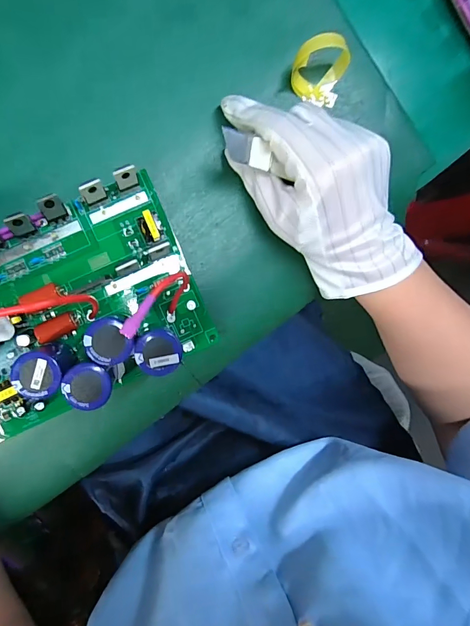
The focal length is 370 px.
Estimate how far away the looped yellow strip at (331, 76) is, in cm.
26.0
